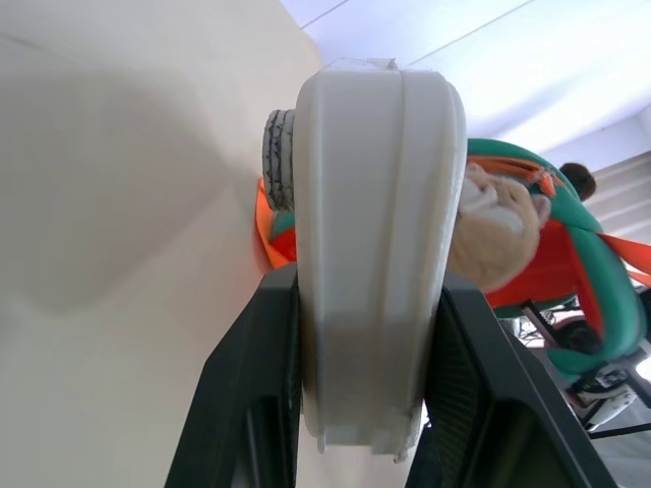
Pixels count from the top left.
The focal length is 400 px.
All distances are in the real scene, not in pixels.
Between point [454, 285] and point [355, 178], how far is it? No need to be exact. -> ~1 in
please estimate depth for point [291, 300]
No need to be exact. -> ~3 in
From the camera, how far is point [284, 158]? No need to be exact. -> ~3 in
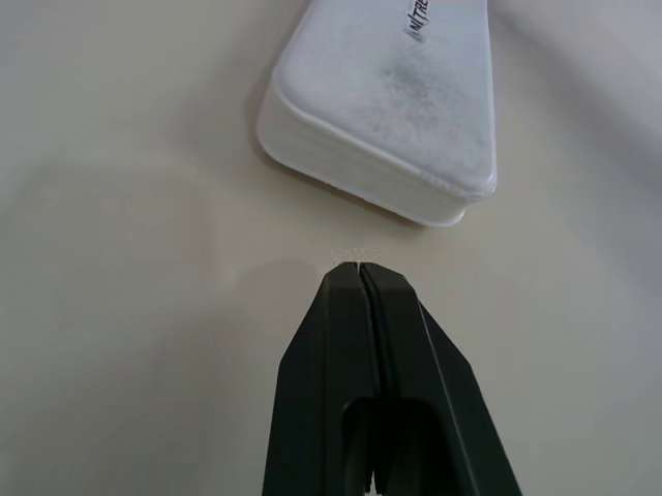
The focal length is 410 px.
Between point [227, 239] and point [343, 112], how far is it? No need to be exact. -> ~2 in
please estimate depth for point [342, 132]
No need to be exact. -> ~5 in
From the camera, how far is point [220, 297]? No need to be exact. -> ~4 in
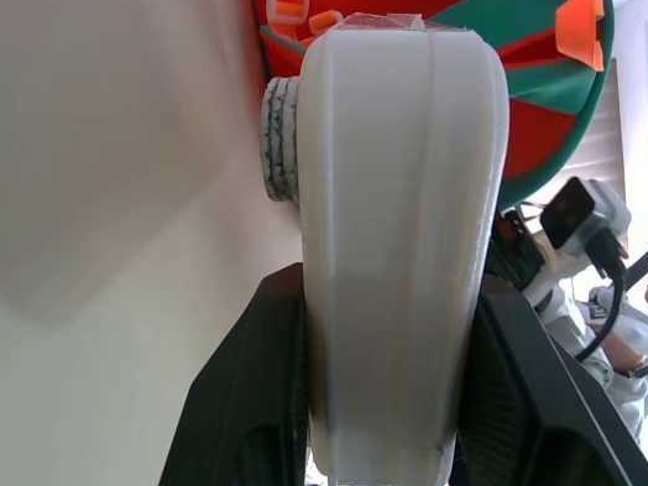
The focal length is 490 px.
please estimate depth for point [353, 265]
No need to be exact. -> ~3 in
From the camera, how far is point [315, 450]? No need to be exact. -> ~3 in
